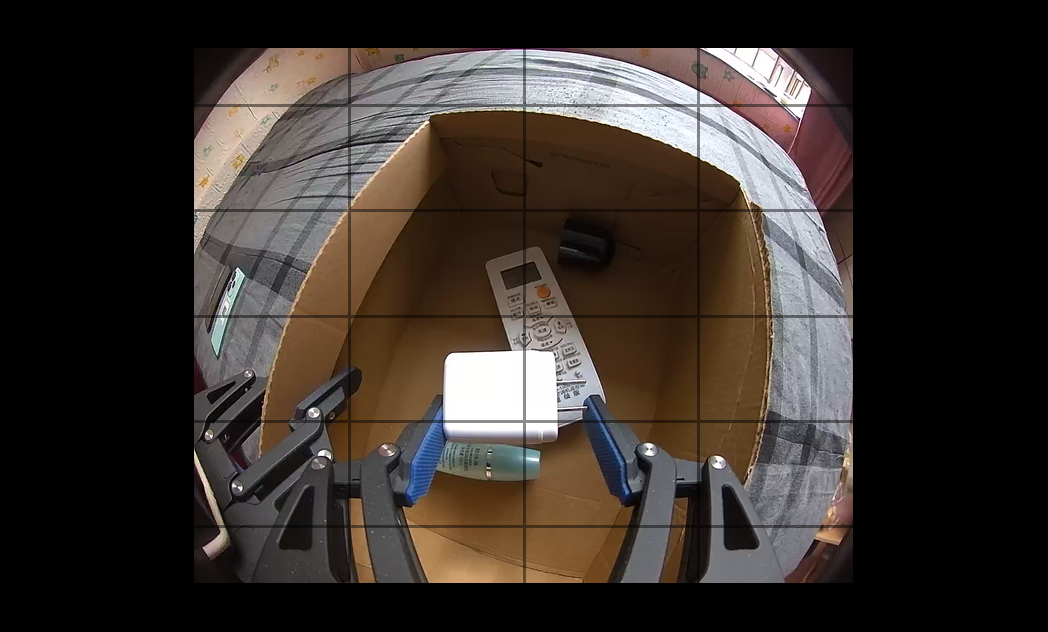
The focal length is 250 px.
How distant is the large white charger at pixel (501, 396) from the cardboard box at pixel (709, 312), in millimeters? That's roughly 136 millimetres.
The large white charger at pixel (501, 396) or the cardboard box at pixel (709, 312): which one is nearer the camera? The large white charger is closer.
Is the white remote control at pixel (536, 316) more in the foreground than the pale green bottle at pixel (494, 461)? no
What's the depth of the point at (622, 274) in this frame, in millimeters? Looks like 197 millimetres.
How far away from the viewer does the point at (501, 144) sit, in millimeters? About 139 millimetres.
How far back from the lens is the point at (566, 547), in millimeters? It's roughly 144 millimetres from the lens.
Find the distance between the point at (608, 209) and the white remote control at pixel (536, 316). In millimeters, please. I'd say 99 millimetres.
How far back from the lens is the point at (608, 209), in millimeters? 166 millimetres.
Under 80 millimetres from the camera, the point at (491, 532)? no
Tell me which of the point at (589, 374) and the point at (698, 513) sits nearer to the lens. The nearer one is the point at (698, 513).
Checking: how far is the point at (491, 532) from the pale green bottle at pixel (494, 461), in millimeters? Approximately 76 millimetres.
